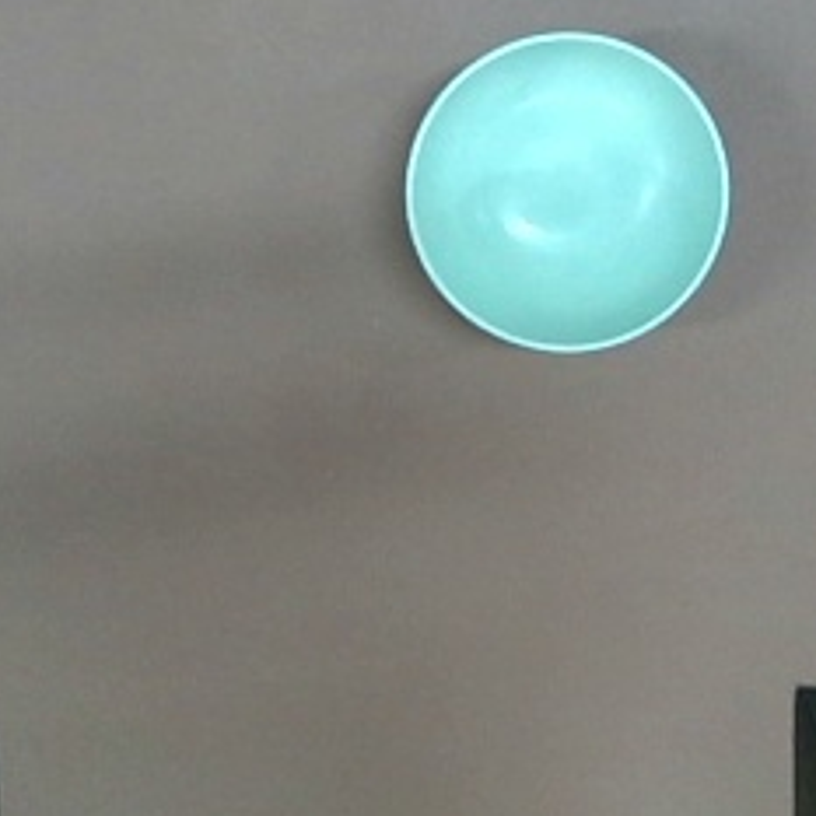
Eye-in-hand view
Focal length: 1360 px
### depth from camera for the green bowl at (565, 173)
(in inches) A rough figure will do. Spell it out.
twenty-four inches

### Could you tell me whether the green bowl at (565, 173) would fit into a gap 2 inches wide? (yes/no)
no

